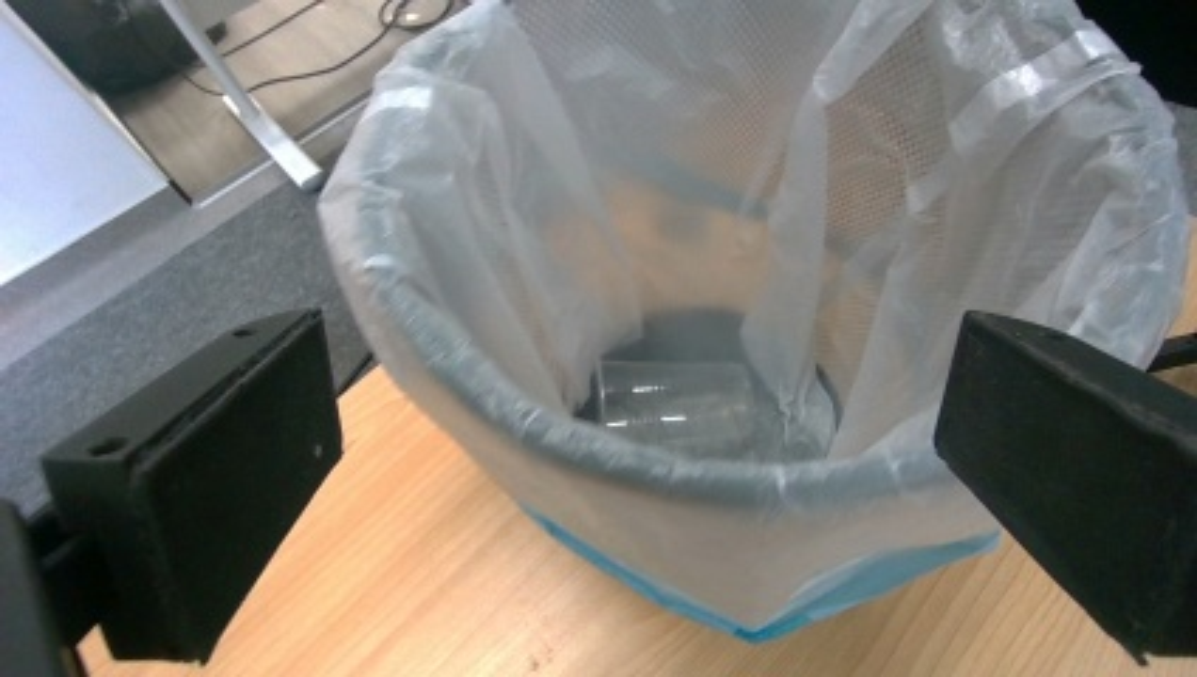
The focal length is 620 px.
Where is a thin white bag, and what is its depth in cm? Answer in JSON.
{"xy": [566, 181], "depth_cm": 29.8}
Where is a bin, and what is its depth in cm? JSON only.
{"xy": [735, 478], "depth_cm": 13.0}
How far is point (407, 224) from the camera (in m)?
0.185
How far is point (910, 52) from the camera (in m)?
0.234
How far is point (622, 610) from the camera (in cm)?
36.7
